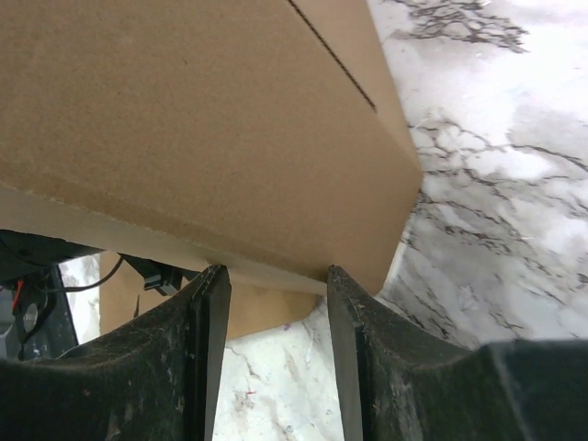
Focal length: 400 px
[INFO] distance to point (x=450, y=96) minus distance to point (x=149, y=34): 11.8 cm
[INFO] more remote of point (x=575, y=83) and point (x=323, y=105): point (x=575, y=83)
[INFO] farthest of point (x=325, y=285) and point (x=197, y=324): point (x=325, y=285)
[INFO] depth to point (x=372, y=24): 23.0 cm
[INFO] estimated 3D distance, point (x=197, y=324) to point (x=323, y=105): 7.7 cm
